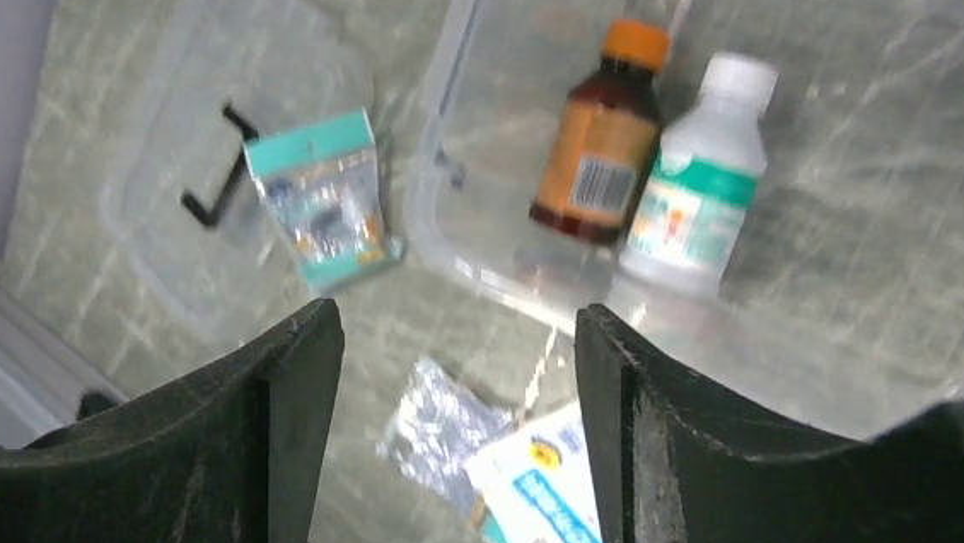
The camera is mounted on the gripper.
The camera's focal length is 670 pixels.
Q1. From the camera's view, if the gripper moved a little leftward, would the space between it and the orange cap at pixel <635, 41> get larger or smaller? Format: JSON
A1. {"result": "larger"}

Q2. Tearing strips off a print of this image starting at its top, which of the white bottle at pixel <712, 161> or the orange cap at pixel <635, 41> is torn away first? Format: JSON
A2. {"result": "the orange cap"}

